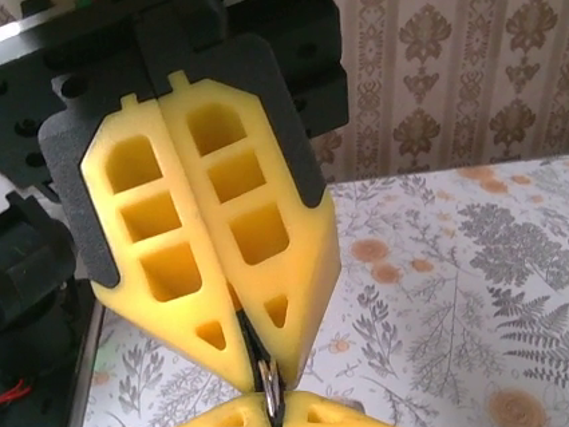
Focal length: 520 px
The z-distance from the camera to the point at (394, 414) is 38.6 centimetres.
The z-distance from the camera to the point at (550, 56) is 71.4 centimetres.
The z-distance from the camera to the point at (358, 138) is 73.5 centimetres.
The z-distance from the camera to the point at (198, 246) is 10.3 centimetres.
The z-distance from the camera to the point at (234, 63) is 11.1 centimetres.
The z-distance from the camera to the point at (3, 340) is 38.2 centimetres.
